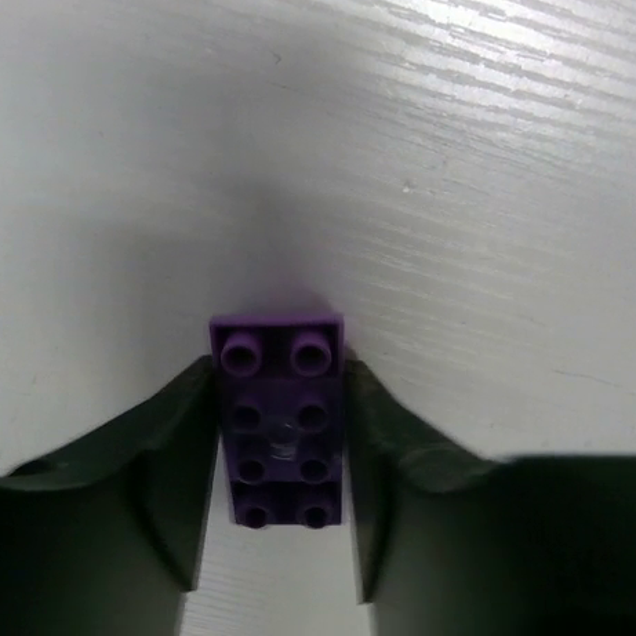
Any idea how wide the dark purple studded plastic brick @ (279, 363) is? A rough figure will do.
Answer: 0.03 m
